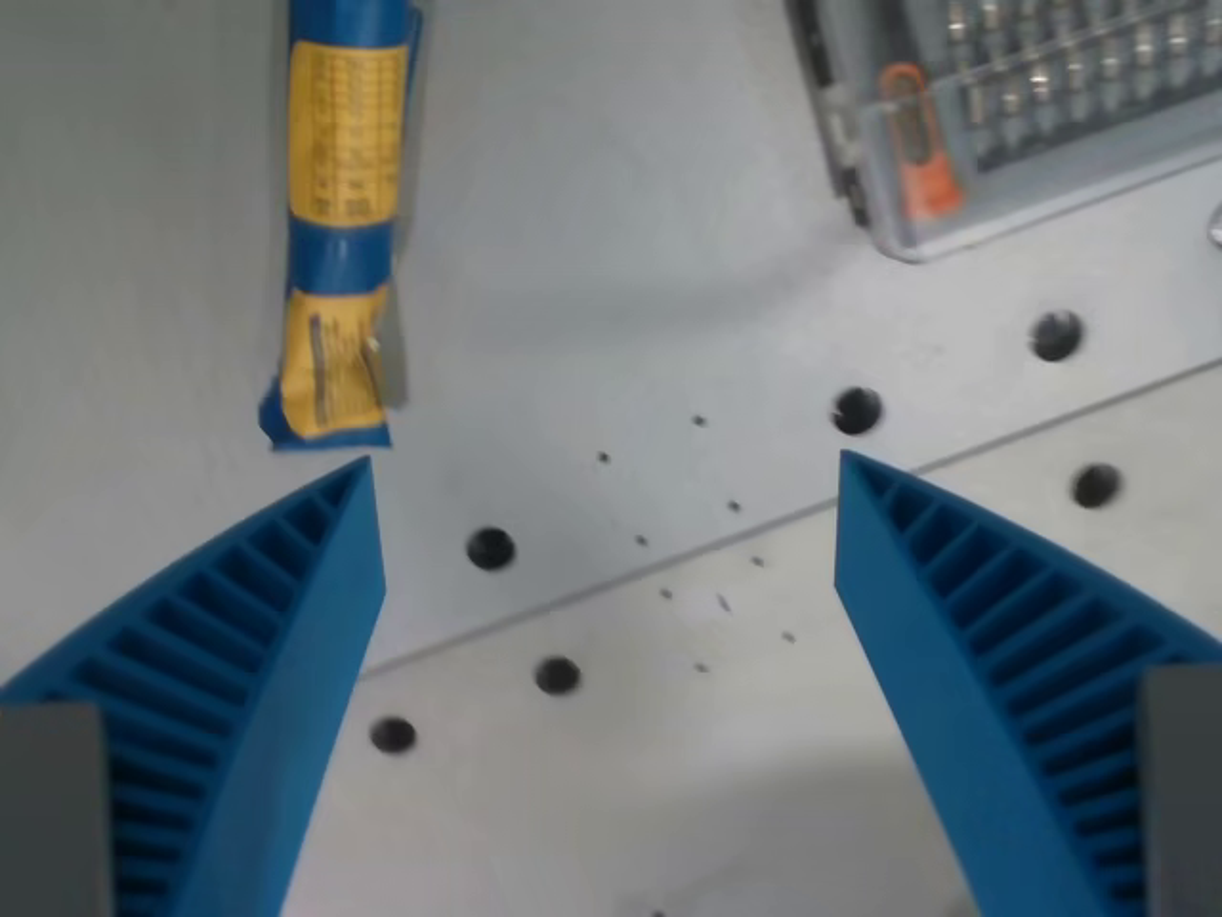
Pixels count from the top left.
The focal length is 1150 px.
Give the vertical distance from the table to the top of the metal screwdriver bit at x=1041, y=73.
Its top is 1.6 cm up.
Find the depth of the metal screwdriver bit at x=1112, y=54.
Approximately 34.3 cm.
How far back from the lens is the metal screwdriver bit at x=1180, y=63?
The depth is 34.5 cm.
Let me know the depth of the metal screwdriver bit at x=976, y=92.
Depth: 34.5 cm.
